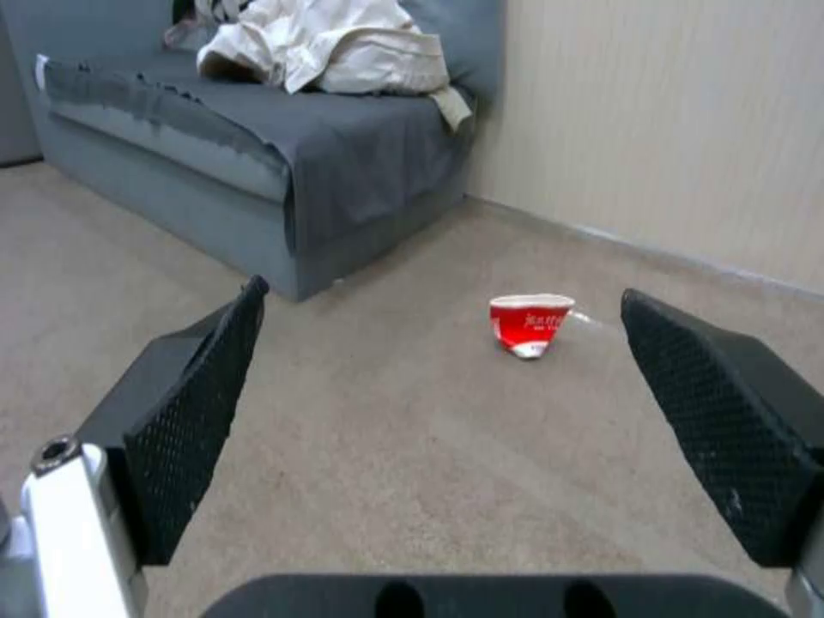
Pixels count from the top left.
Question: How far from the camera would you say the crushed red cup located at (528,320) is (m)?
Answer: 0.769 m

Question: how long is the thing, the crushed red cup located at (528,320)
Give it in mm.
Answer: 126 mm

